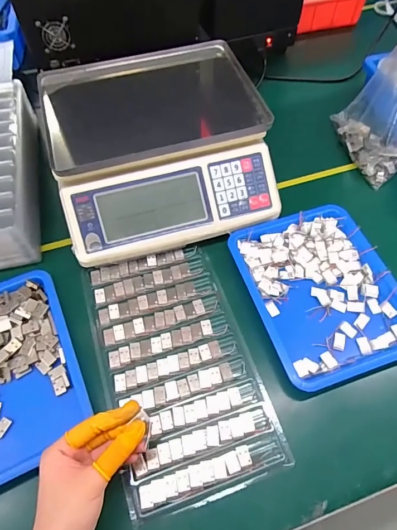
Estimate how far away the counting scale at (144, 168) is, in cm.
50.9
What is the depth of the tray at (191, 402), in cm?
42.0
